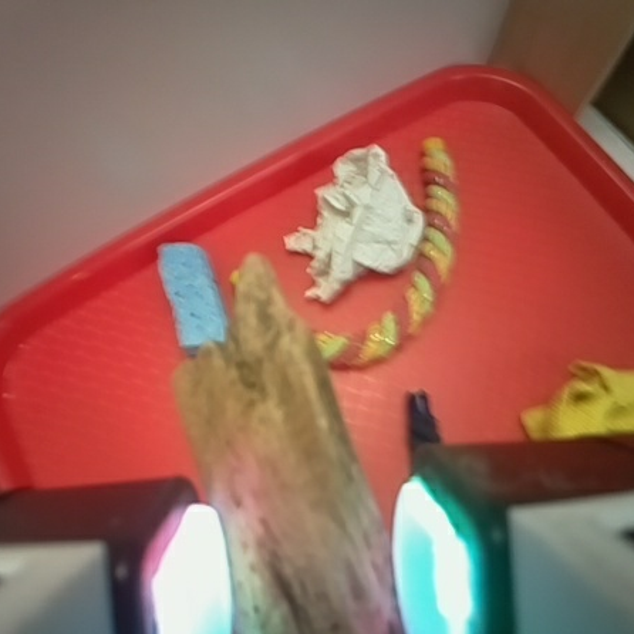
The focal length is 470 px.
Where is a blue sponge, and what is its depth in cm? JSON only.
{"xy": [192, 296], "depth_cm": 27.2}
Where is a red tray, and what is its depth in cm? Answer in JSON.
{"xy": [64, 306], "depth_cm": 28.7}
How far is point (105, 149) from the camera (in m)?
0.247
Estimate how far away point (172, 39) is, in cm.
22.0
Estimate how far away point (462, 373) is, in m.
0.264
